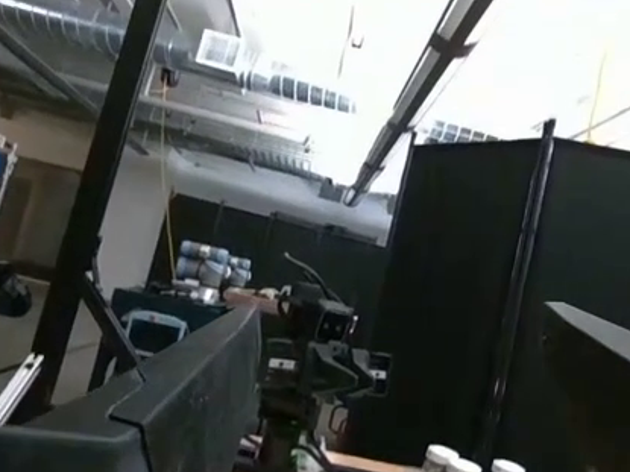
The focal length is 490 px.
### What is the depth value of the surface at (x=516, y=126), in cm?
Close to 370.7 centimeters.

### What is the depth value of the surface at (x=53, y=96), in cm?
Close to 486.6 centimeters.

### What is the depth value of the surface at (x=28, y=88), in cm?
Close to 474.1 centimeters.

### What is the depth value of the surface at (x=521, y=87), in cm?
Close to 337.2 centimeters.

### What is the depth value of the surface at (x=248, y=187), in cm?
Close to 505.2 centimeters.

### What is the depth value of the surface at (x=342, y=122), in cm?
Close to 418.5 centimeters.

